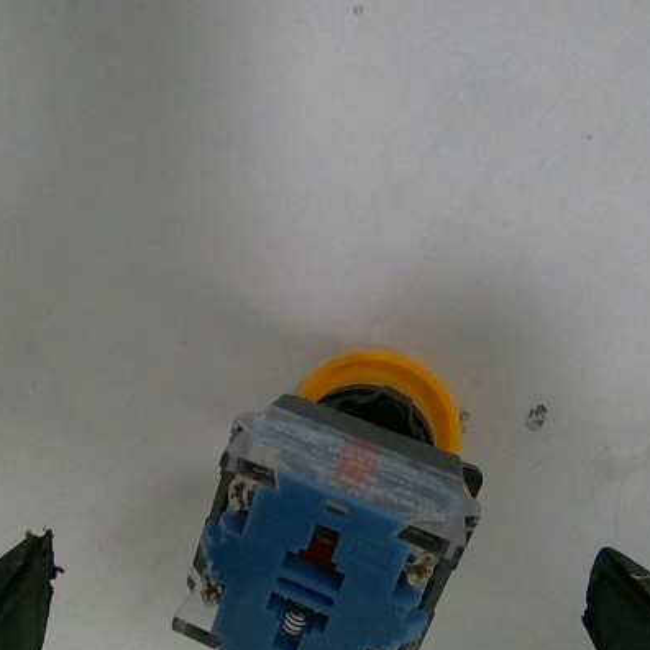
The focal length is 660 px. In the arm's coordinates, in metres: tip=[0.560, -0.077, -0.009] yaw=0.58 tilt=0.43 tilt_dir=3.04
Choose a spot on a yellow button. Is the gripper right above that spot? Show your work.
Yellow button: pixel (334, 550)
Going straight down, the gripper lands at: (311, 540)
Error right in the image ~ 0.007 m
Error up in the image ~ 0.005 m
Image right, in the arm's axes = (cos(yaw), sin(yaw)) = (cos(0.58), sin(0.58)) = (0.836, 0.548)
Image up, in the arm's axes = (-sin(yaw), cos(yaw)) = (-0.548, 0.836)
Move = error right * image right + error up * image up = 0.007 * (0.836, 0.548) + 0.005 * (-0.548, 0.836) = (0.003, 0.008) m
Target = tip + move = (0.560, -0.077) + (0.003, 0.008) = (0.563, -0.069) m
Length of the move = sqrt(0.003**2 + 0.008**2) = 0.009 m
Lined up (within 0.02 m)? 0.009 < 0.02, so yes
